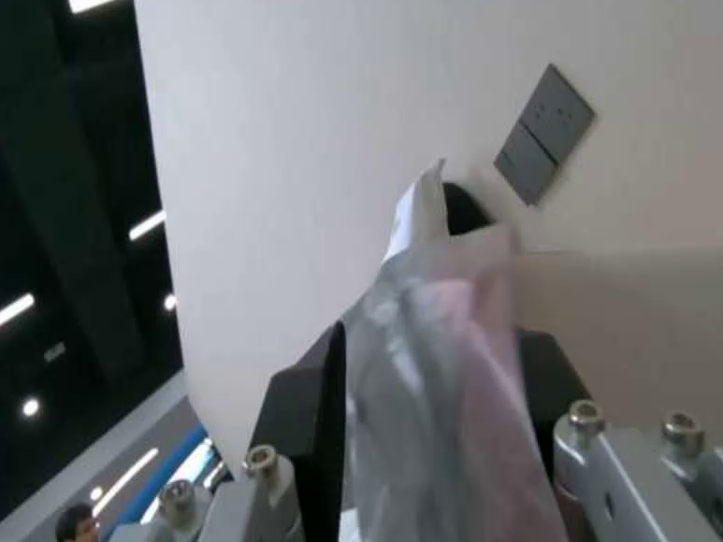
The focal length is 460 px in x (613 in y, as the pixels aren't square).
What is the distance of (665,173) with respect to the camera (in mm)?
605

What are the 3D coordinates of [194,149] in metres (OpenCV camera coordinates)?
(-0.643, -0.348, 1.776)

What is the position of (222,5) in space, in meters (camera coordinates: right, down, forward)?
(-0.375, -0.539, 1.245)

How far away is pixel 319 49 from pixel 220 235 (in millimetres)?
1080

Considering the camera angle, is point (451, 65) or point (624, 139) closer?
point (624, 139)

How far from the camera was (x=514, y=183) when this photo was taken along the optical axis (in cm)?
79.3

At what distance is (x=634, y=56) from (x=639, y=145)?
9.3cm

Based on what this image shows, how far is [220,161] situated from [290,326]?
0.54 metres

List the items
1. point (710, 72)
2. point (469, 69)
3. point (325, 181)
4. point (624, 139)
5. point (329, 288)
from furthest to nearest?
point (329, 288)
point (325, 181)
point (469, 69)
point (624, 139)
point (710, 72)

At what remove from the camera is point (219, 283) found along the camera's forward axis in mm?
2214

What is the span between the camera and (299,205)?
1368mm

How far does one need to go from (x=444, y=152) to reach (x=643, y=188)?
0.36 meters

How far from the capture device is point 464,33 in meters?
0.76

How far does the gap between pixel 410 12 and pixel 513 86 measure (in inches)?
8.77

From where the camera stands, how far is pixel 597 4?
1.944 ft

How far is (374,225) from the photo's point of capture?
1.14 meters

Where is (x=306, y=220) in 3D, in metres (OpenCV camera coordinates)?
(-0.164, -0.113, 1.374)

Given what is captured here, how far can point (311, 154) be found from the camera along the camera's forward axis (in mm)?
1218

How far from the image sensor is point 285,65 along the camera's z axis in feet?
3.76

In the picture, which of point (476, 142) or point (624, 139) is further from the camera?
point (476, 142)

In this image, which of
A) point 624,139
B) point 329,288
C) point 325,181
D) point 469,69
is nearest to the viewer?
point 624,139

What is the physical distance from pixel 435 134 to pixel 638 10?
0.39m

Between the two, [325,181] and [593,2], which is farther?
[325,181]
